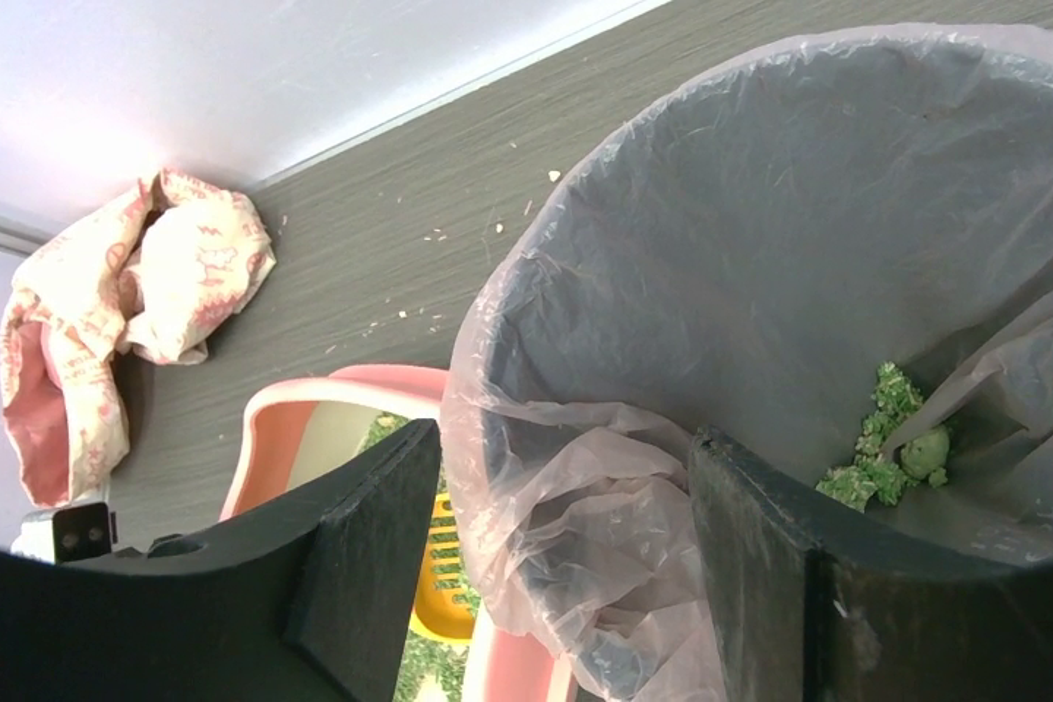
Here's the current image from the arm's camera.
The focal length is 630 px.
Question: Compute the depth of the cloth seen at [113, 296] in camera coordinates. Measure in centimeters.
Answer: 64.4

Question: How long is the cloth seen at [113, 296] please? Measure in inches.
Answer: 13.8

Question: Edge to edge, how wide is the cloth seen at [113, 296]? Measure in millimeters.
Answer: 158

